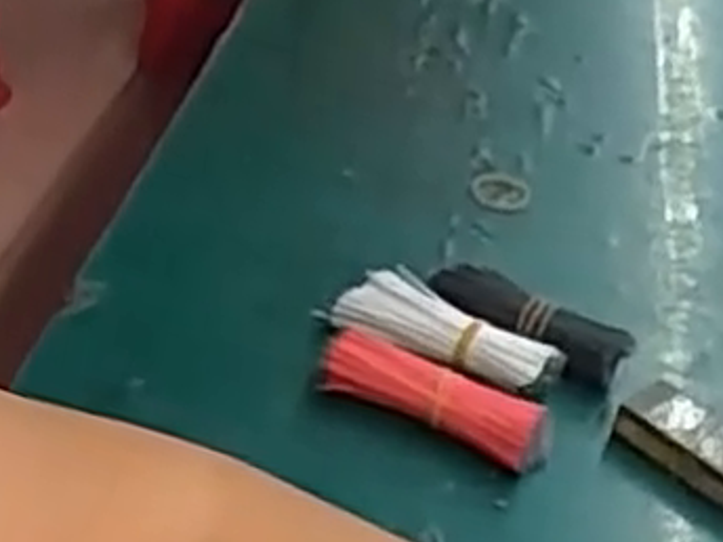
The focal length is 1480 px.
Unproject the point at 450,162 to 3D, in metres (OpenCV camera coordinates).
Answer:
(0.045, -0.055, 0.744)

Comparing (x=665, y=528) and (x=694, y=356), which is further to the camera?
(x=694, y=356)

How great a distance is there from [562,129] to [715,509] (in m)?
0.296

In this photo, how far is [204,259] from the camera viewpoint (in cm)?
65.3

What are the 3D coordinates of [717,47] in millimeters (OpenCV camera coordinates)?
(231, -145, 962)

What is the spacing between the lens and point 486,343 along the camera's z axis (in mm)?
592

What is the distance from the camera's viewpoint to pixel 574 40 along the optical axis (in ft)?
2.997

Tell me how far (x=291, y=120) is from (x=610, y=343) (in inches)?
9.31

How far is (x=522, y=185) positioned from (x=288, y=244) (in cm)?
13.1

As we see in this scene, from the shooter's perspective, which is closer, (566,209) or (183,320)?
(183,320)

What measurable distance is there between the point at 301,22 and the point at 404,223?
23.6 centimetres

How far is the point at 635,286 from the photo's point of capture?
681 mm

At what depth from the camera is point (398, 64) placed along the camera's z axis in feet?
2.793

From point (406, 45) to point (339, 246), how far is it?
0.234 meters

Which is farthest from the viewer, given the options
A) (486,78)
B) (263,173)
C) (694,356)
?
(486,78)

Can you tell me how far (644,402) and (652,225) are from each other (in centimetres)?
16.0

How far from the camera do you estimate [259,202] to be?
698mm

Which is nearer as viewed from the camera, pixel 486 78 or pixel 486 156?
pixel 486 156

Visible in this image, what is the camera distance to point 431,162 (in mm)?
744

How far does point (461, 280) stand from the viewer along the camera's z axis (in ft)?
2.074

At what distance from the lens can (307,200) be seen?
0.703 m

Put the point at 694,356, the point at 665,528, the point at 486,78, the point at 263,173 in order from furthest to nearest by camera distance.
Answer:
the point at 486,78
the point at 263,173
the point at 694,356
the point at 665,528

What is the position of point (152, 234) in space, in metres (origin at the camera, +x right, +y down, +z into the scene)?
(-0.094, -0.017, 0.663)
